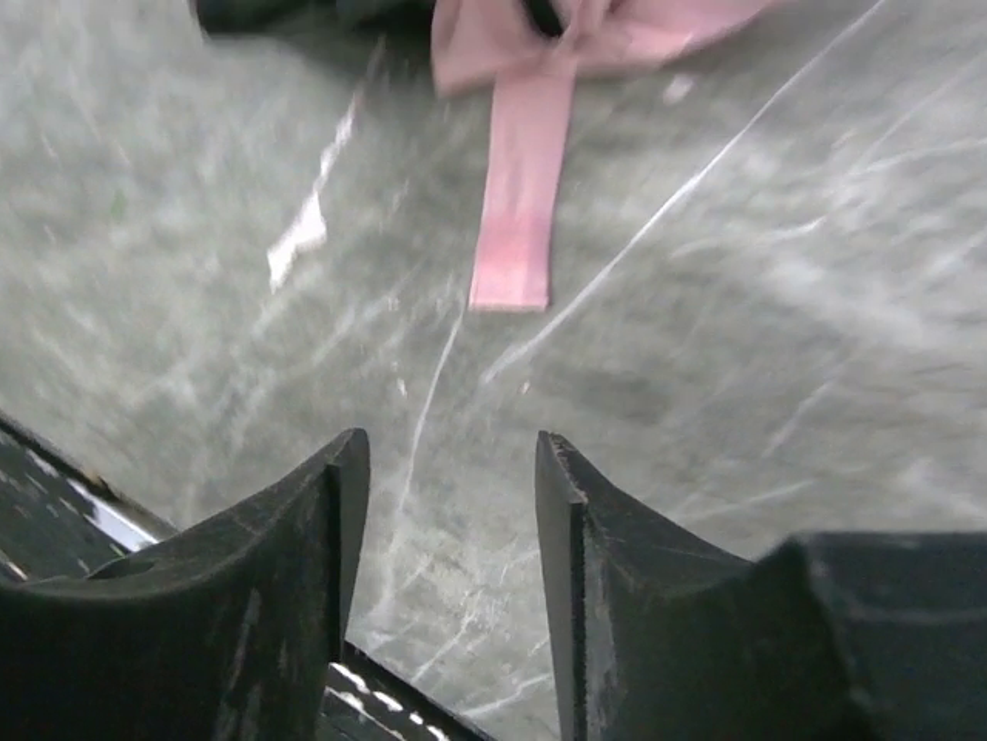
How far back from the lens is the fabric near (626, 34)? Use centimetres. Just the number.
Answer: 20.4
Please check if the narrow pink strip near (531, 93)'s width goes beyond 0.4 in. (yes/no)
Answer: Yes.
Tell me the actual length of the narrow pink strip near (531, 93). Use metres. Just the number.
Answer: 0.089
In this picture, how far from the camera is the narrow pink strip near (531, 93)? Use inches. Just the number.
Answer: 9.6
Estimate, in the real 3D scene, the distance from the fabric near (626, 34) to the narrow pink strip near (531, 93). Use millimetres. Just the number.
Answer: 48
